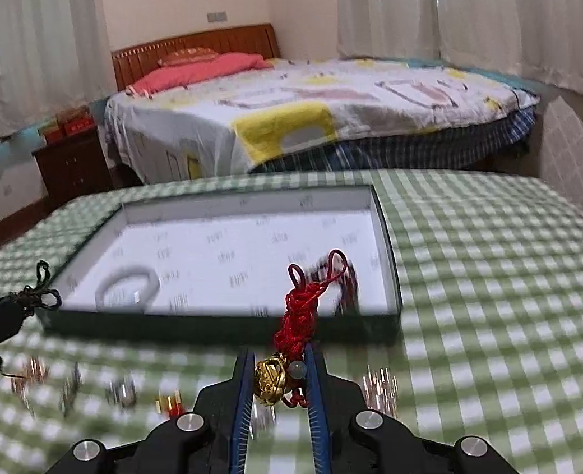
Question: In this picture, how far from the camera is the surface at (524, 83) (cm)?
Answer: about 120.3 cm

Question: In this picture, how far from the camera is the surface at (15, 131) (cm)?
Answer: about 170.2 cm

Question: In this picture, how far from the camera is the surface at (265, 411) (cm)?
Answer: about 19.3 cm

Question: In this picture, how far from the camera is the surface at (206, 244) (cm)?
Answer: about 37.3 cm

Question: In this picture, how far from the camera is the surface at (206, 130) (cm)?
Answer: about 68.0 cm

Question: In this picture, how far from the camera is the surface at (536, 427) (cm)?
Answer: about 15.0 cm

